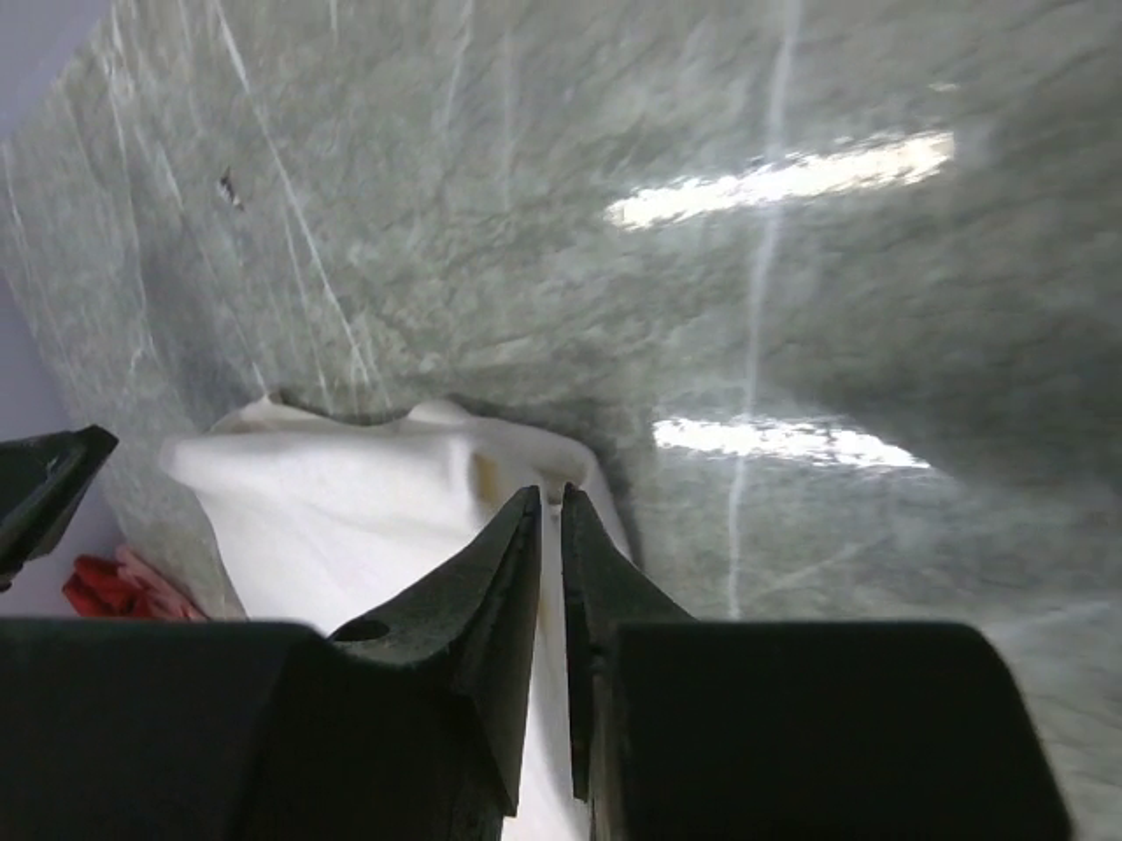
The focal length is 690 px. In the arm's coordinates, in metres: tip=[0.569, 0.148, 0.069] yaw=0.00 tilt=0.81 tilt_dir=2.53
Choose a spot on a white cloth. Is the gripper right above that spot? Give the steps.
White cloth: pixel (328, 512)
Spot straight below the gripper: (674, 426)
Offset right in the image: about -0.126 m
Offset up in the image: about -0.063 m
Image right, in the arm's axes = (cos(yaw), sin(yaw)) = (cos(0.00), sin(0.00)) = (1.000, 0.000)
Image up, in the arm's axes = (-sin(yaw), cos(yaw)) = (0.000, 1.000)
Move = offset right * image right + offset up * image up = -0.126 * (1.000, 0.000) + (-0.063) * (0.000, 1.000) = (-0.126, -0.063) m
New position = tip + move = (0.569, 0.148) + (-0.126, -0.063) = (0.443, 0.085) m
Length of the move = sqrt((-0.126)^2 + (-0.063)^2) = 0.141 m
Lined up (within 0.02 m)? 0.141 >= 0.02, so no
